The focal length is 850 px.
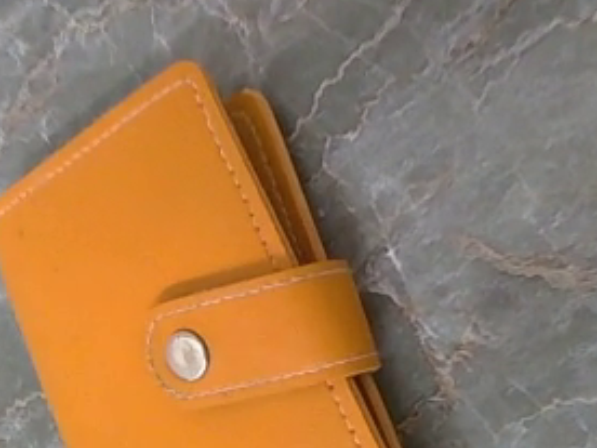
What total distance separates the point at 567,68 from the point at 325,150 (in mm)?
51

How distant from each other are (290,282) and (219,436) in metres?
0.037

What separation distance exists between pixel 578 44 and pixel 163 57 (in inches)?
3.59

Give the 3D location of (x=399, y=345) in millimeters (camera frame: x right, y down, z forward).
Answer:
(20, 24, 168)

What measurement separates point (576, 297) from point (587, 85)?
1.51 inches

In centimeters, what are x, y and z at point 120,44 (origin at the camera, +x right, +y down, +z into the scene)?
(-3.9, -4.0, 19.7)

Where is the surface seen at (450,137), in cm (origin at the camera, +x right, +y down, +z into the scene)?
(2.9, -1.6, 15.9)

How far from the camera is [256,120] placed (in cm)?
17.5

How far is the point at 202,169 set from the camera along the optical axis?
16.9 centimetres

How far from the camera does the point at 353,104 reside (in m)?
0.169

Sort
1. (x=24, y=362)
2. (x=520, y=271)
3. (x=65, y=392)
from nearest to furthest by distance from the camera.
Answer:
1. (x=520, y=271)
2. (x=65, y=392)
3. (x=24, y=362)

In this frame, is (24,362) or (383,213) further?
(24,362)

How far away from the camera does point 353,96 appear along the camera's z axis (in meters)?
0.168

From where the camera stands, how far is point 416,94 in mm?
162

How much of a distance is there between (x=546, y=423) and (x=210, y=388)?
6.4cm

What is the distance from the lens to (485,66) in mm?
154

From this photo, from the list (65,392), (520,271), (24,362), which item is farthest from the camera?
(24,362)

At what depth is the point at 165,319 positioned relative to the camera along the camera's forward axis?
0.552 ft

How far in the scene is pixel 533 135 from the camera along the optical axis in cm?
15.1

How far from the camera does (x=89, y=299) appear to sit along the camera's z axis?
0.187 m

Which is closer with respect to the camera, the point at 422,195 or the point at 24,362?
the point at 422,195
